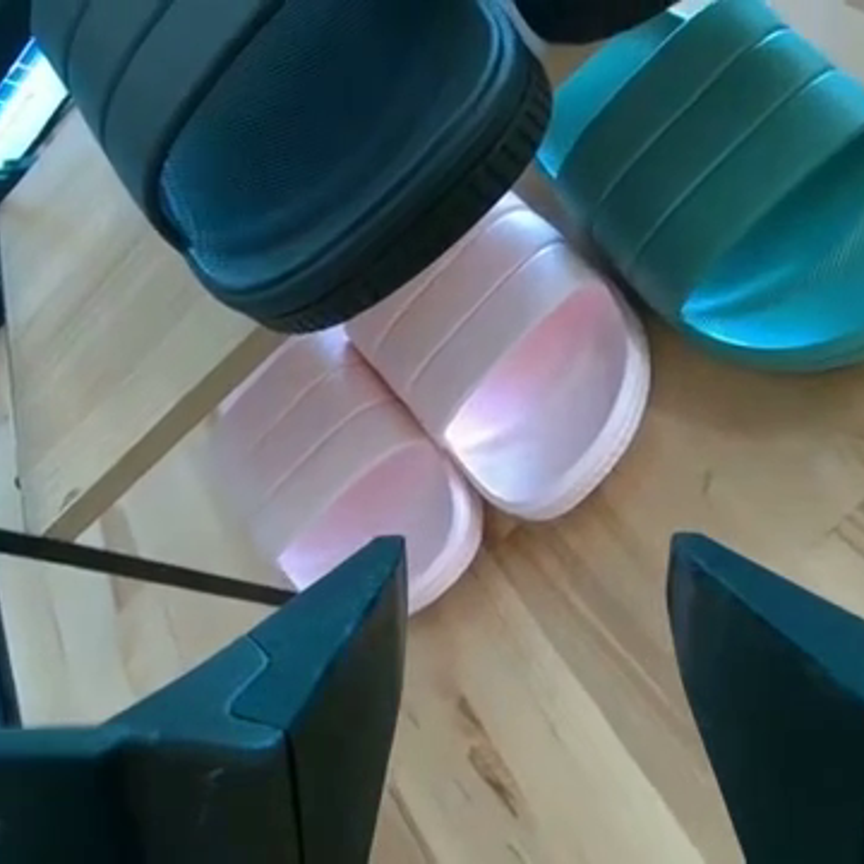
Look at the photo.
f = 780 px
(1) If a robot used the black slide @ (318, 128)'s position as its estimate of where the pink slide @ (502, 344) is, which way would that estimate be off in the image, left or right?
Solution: Left.
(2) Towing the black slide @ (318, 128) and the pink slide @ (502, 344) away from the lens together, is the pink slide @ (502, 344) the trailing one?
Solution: No.
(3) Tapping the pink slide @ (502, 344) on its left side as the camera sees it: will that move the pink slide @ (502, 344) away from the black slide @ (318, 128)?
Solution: Yes.
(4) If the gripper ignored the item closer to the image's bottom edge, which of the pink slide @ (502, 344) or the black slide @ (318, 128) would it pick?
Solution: The black slide.
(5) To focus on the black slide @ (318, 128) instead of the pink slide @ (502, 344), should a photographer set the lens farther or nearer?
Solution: Nearer.
